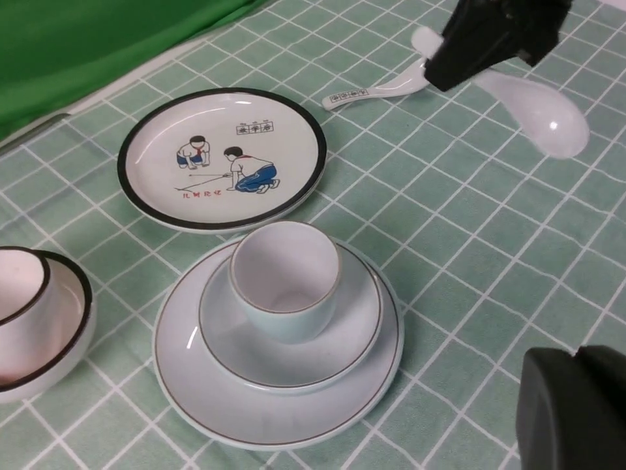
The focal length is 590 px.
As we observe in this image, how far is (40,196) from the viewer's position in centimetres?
54.6

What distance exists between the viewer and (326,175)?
0.555 meters

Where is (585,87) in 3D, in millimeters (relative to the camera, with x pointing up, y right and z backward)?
(159, 295, -630)

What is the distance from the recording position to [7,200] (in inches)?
21.40

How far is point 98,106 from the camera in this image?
0.628 metres

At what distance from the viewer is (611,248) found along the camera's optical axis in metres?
0.489

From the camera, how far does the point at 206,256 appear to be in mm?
472

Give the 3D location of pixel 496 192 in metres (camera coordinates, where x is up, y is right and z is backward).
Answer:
(0.039, 0.169, -0.536)

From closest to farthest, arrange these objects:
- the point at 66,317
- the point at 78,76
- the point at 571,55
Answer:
1. the point at 66,317
2. the point at 78,76
3. the point at 571,55

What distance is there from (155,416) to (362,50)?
1.524 feet

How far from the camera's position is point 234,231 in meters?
0.488

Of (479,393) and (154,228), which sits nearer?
(479,393)

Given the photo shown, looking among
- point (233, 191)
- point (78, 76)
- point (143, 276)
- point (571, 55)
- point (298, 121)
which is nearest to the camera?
point (143, 276)

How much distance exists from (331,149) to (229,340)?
24.0 centimetres

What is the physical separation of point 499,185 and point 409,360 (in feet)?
0.673

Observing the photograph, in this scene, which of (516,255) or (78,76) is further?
(78,76)

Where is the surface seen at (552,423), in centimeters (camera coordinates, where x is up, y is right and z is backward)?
(-3.0, 3.8, -9.2)

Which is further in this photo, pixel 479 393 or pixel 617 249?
pixel 617 249

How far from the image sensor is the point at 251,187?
1.770 feet

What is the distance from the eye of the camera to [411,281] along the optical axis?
47.6 centimetres

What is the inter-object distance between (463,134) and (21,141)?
1.430 feet

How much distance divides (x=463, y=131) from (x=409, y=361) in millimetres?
268
